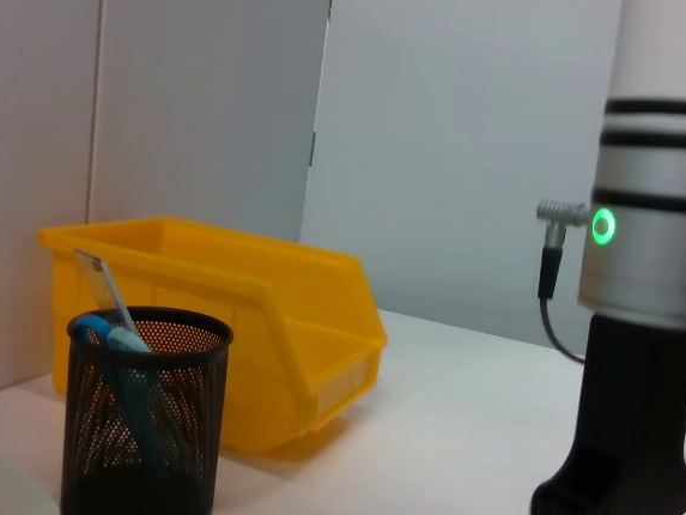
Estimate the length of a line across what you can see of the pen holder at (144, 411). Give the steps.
True size ≈ 7.5 cm
Edges: (66, 426), (219, 433)
Apparent size = √((219 − 66)² + (433 − 426)²) = 153 px
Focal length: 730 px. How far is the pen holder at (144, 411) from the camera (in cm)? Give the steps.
Distance = focal length × true size ÷ apparent size = 730 × 7.5 ÷ 153 = 35.8 cm
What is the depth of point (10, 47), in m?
0.482
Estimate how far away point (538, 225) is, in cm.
91.9
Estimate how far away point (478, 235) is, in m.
0.933
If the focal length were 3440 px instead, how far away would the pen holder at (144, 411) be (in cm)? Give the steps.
Distance = focal length × true size ÷ apparent size = 3440 × 7.5 ÷ 153 = 168.6 cm
